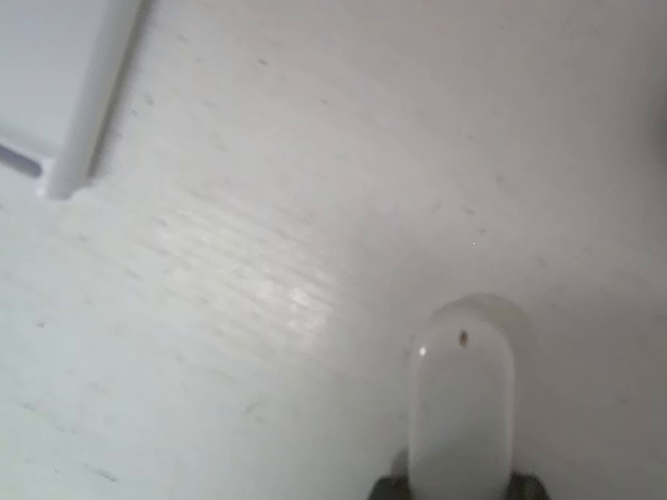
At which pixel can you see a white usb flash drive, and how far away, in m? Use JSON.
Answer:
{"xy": [461, 385], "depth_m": 0.087}

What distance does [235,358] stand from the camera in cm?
9.7

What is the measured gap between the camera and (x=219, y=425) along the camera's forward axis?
0.101 metres

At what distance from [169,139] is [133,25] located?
0.053 ft

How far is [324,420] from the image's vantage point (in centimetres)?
9.7

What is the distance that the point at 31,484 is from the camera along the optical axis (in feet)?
0.365

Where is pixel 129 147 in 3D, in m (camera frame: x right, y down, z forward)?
(-0.030, -0.015, 0.091)

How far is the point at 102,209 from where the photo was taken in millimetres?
95

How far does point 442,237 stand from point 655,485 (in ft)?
0.179

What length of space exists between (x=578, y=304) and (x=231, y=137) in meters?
0.059

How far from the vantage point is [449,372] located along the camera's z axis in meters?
0.087

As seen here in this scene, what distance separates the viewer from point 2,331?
0.341 feet

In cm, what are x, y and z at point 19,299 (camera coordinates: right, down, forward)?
(-4.9, 0.7, 10.2)

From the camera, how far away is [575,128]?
7.6 centimetres

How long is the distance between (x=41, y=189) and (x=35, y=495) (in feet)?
0.170
